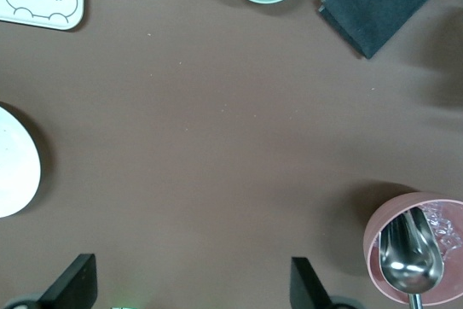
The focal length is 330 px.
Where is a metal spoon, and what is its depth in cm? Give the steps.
Position in the image: (409, 257)
Endpoints: (385, 277), (439, 253)
Size in the image = sqrt((439 - 385)^2 + (277 - 253)^2) = 59 px
Actual size: about 9.7 cm
Depth = focal length * actual size / size in the image = 330 * 9.7 / 59 = 54.3 cm
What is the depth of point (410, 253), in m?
0.56
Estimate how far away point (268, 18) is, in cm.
50.9
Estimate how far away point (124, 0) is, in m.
0.51
